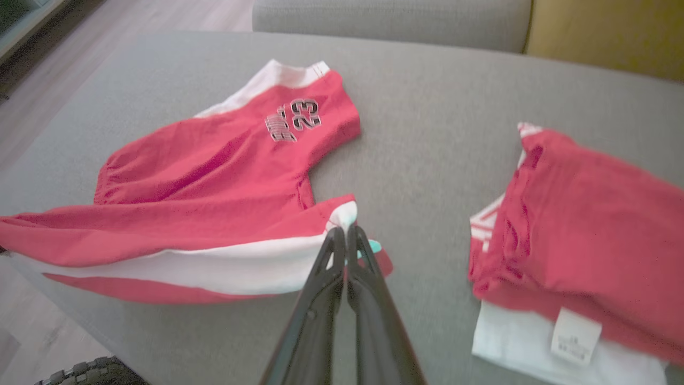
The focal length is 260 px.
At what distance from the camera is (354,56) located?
1.156 ft

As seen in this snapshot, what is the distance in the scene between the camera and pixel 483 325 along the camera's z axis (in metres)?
0.193

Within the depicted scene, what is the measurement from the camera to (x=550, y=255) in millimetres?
176

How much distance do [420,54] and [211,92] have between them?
0.287m

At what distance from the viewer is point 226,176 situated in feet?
0.885

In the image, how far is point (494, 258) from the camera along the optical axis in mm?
194

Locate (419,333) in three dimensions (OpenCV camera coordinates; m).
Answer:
(0.059, 0.092, 0.203)

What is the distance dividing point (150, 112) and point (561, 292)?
50.9cm

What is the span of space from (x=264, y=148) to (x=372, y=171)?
0.117 metres

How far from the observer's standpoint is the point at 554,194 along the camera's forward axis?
0.192 metres

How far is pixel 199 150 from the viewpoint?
29.0 cm

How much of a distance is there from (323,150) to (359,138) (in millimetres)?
42

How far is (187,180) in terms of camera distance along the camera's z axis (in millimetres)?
270

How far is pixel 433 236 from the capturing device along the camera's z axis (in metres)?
0.226

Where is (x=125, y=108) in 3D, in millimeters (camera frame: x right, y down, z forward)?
(-335, -163, 395)

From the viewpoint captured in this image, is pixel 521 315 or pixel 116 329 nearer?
pixel 521 315

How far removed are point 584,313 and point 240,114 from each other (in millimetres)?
362

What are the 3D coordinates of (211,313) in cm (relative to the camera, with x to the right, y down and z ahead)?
(-12.3, 9.4, 24.5)

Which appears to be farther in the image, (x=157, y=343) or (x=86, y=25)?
(x=86, y=25)

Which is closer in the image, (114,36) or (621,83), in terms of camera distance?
(621,83)

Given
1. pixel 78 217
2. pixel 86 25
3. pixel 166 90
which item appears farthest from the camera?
pixel 86 25

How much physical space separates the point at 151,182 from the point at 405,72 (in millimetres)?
311

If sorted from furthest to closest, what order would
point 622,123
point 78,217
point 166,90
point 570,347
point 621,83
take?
point 166,90
point 621,83
point 622,123
point 78,217
point 570,347
